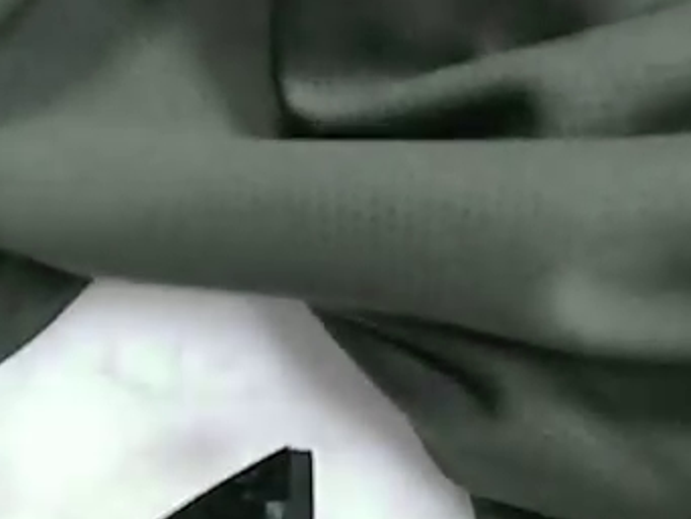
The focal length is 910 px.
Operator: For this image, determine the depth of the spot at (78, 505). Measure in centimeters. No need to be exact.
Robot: About 15 centimeters
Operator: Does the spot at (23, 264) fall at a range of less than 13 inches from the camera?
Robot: Yes
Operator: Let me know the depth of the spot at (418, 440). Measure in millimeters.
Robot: About 146 millimeters
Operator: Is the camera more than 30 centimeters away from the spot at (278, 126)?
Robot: No
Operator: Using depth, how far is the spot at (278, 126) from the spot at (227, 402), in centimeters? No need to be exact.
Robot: About 4 centimeters
